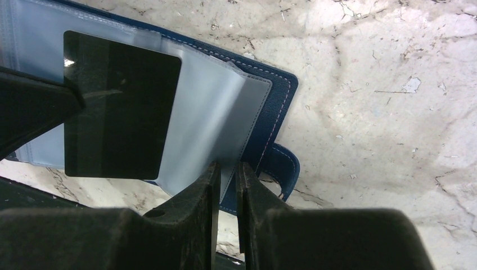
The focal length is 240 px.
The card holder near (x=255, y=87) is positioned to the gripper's right.
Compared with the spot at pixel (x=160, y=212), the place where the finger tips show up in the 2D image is higher.
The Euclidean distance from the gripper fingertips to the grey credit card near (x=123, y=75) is 3.0 inches.
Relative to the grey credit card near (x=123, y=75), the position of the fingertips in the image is lower.
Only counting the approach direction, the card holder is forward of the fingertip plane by 0.8 inches.
